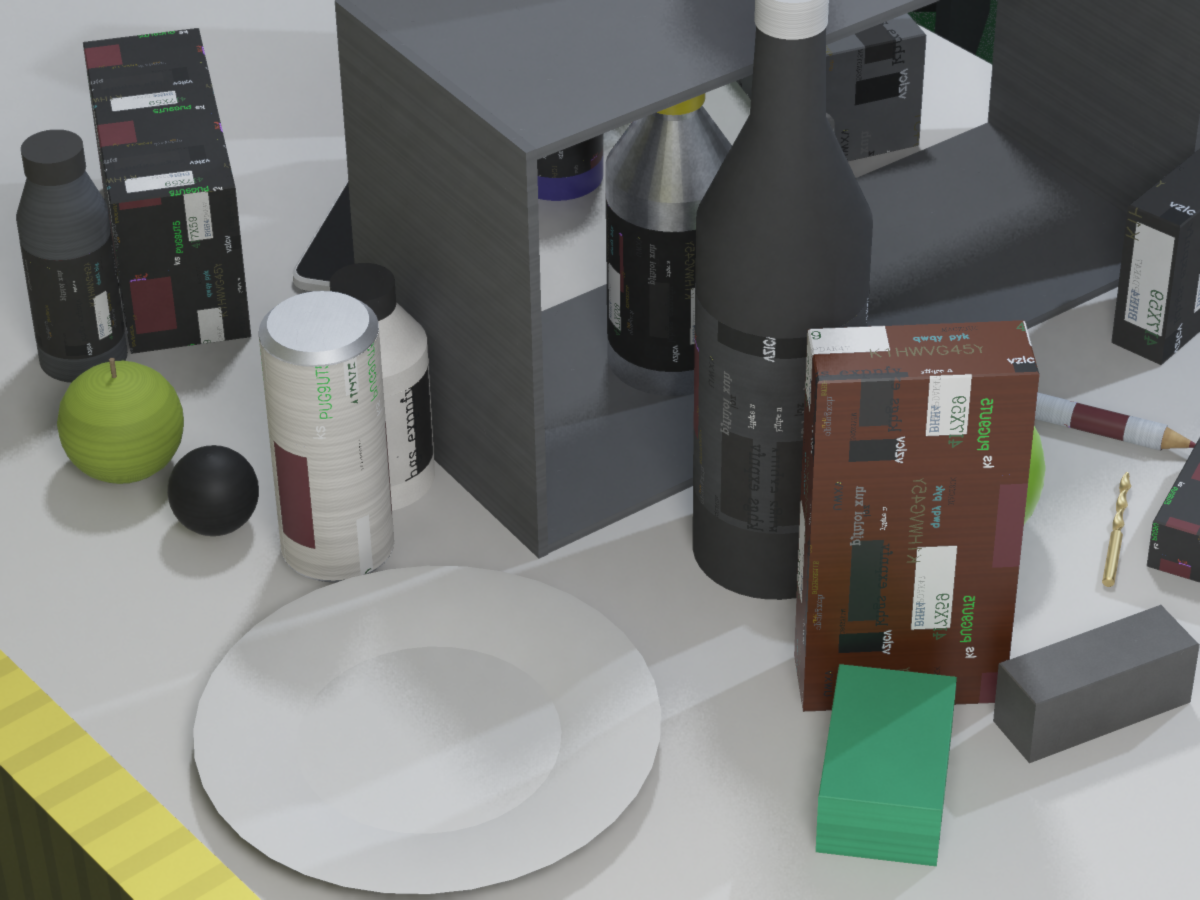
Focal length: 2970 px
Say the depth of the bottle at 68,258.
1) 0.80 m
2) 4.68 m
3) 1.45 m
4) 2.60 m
3
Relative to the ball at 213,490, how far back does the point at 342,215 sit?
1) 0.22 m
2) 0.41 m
1
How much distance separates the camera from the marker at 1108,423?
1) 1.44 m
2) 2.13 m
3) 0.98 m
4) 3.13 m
1
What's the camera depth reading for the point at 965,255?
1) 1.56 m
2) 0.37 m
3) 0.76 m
1
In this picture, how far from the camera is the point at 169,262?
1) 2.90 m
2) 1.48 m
2
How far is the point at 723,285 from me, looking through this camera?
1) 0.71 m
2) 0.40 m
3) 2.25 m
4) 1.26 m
4
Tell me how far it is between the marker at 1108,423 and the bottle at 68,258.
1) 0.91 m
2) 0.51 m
2
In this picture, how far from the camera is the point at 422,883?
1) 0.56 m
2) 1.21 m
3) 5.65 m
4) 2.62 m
2
